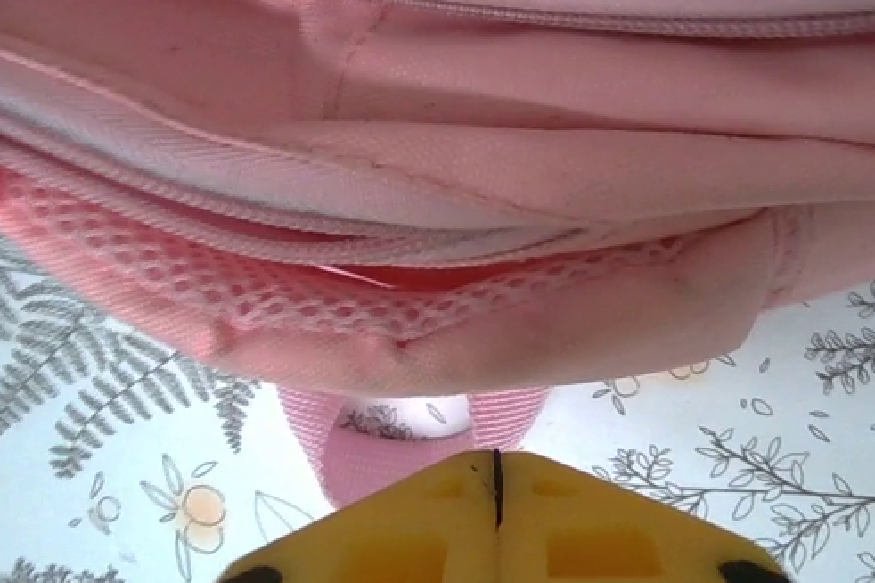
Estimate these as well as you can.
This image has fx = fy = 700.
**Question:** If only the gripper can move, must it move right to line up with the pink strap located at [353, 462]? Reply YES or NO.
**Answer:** NO

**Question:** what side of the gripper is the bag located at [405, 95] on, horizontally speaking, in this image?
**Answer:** left

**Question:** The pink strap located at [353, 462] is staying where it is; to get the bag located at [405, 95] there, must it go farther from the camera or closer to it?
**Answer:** farther

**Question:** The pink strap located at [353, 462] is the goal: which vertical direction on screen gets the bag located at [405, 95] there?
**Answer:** down

